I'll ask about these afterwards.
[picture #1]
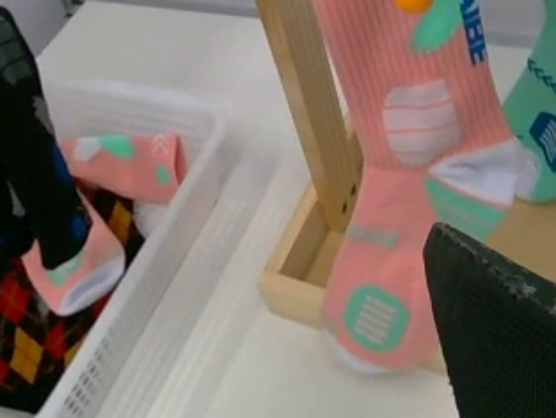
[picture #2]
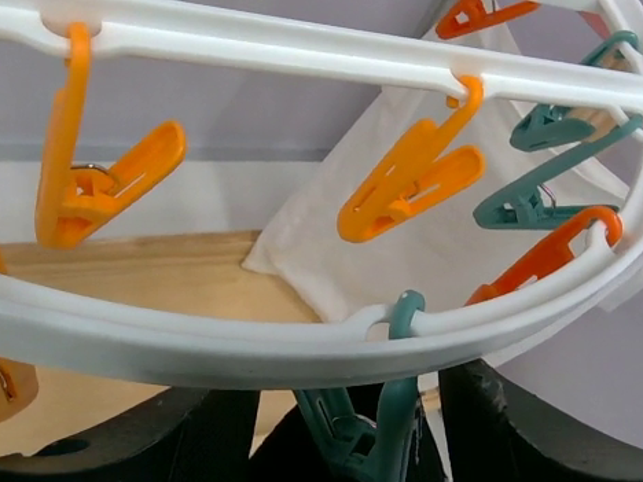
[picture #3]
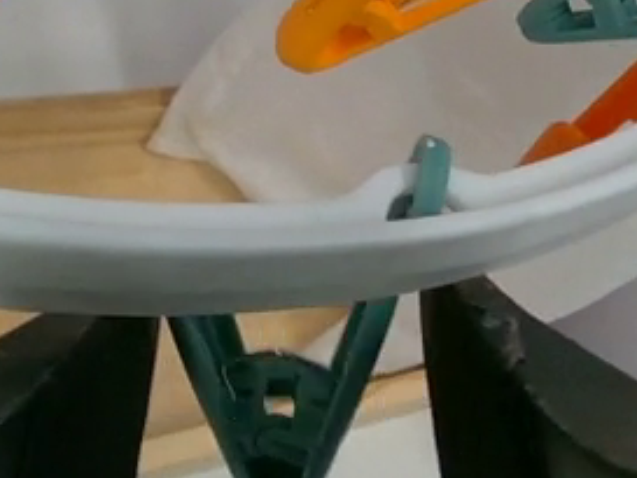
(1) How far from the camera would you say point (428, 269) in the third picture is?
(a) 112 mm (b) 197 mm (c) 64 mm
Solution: (a) 112 mm
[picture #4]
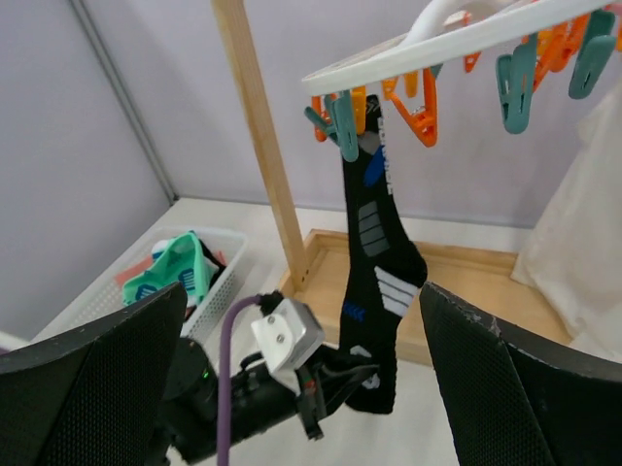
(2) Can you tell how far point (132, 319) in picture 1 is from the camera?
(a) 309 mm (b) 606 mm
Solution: (b) 606 mm
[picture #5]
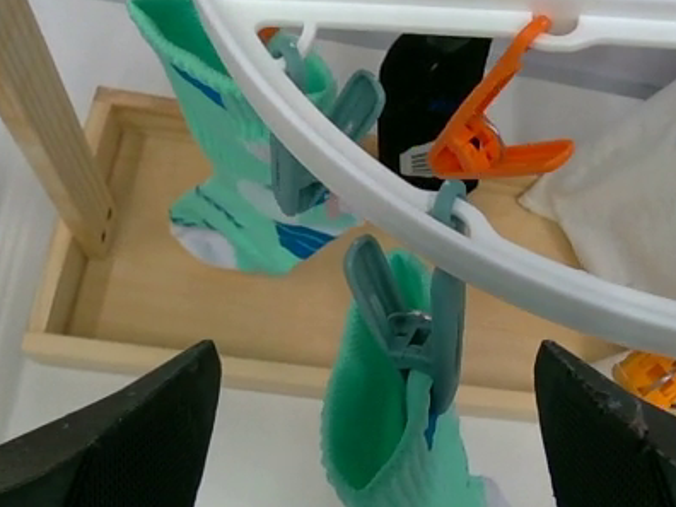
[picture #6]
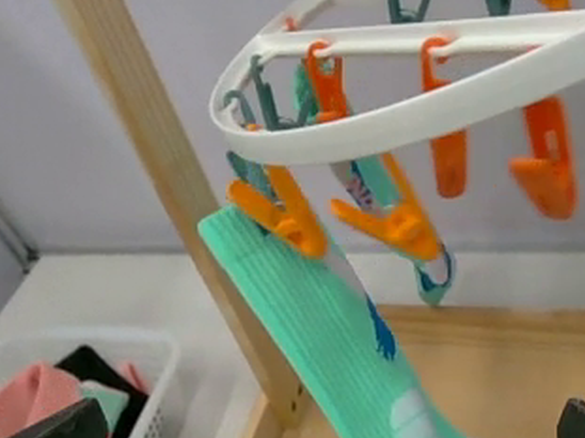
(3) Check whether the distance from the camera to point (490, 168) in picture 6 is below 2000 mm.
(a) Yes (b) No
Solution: (a) Yes
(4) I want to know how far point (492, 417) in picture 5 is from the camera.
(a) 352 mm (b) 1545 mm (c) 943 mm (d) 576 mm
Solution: (d) 576 mm
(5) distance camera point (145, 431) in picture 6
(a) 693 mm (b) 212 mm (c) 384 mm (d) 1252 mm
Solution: (a) 693 mm
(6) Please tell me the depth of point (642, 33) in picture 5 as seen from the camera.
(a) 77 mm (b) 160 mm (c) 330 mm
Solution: (b) 160 mm
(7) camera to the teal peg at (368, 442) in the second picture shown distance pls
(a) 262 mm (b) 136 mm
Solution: (b) 136 mm
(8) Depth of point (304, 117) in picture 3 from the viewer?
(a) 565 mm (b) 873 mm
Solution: (a) 565 mm
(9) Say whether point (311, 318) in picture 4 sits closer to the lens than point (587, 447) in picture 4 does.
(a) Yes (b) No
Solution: (b) No
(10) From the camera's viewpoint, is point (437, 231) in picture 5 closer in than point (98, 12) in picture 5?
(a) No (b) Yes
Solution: (b) Yes
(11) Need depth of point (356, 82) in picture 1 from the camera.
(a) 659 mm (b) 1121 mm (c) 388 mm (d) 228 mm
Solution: (c) 388 mm
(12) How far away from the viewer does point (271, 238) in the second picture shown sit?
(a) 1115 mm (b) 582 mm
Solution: (b) 582 mm
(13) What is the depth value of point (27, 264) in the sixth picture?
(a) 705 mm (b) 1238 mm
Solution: (b) 1238 mm
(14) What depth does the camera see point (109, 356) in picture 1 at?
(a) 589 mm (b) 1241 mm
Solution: (a) 589 mm
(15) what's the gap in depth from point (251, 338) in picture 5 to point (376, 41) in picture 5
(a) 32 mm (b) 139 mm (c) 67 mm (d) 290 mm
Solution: (b) 139 mm
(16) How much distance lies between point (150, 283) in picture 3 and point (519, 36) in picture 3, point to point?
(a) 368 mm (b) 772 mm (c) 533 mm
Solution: (a) 368 mm
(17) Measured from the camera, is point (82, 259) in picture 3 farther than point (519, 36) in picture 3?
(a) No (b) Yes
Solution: (a) No
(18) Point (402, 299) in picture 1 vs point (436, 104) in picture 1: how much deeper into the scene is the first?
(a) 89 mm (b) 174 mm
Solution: (a) 89 mm
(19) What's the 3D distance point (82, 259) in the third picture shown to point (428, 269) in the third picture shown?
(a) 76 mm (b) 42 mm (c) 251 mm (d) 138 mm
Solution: (b) 42 mm
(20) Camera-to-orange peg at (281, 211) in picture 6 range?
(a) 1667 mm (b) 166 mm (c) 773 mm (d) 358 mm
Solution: (d) 358 mm
